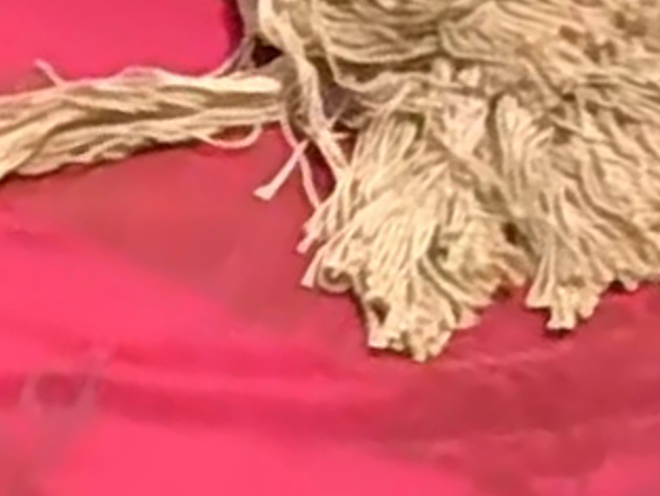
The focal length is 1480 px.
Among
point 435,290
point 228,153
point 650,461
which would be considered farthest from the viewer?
point 228,153

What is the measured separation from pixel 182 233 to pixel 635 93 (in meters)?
0.173

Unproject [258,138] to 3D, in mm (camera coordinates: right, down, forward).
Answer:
(-27, -42, 571)

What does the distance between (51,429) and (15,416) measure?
13 mm

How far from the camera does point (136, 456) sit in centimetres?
47.7

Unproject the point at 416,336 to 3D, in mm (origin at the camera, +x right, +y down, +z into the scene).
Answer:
(29, 30, 499)

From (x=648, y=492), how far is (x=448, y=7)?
0.198 m

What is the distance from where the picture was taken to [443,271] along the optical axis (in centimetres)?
51.4

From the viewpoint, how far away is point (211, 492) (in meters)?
0.467

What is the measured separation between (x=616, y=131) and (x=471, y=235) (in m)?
0.067

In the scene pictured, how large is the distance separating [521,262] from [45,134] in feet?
0.619

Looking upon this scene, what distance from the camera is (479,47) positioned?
1.780 feet

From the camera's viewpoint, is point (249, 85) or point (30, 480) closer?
point (30, 480)

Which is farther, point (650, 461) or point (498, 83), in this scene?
point (498, 83)

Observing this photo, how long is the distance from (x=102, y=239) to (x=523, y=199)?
0.501ft

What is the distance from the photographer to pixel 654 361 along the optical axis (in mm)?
485

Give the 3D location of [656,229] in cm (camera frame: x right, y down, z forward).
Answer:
(11.5, -0.7, 51.3)

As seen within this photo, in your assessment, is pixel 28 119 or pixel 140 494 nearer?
pixel 140 494

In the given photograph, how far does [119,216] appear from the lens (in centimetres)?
55.0

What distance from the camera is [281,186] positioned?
1.809 ft

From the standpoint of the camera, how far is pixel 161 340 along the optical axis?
508mm

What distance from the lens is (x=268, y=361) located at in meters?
0.498

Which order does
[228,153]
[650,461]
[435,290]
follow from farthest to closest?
1. [228,153]
2. [435,290]
3. [650,461]
